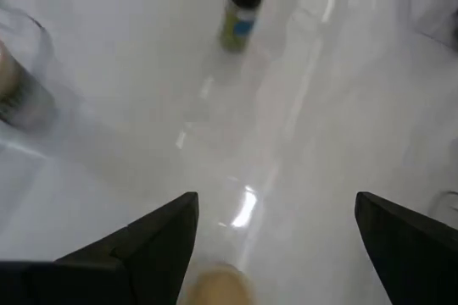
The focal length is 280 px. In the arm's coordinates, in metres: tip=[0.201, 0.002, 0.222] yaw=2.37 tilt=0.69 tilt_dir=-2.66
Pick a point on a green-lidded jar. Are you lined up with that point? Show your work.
Green-lidded jar: at (232, 24)
Where the gripper would land if it went straight down: (214, 227)
Offset right in the image ≈ 0.005 m
Offset up in the image ≈ 0.242 m
Image right, in the arm's axes = (cos(yaw), sin(yaw)) = (cos(2.37), sin(2.37)) = (-0.717, 0.697)
Image up, in the arm's axes = (-sin(yaw), cos(yaw)) = (-0.697, -0.717)
Move = offset right * image right + offset up * image up = 0.005 * (-0.717, 0.697) + 0.242 * (-0.697, -0.717) = (-0.172, -0.170) m
Goal = tip + move = (0.201, 0.002) + (-0.172, -0.170) = (0.029, -0.168) m
Length of the move = sqrt((-0.172)^2 + (-0.170)^2) = 0.242 m
Lined up (within 0.02 m)? 0.242 >= 0.02, so no
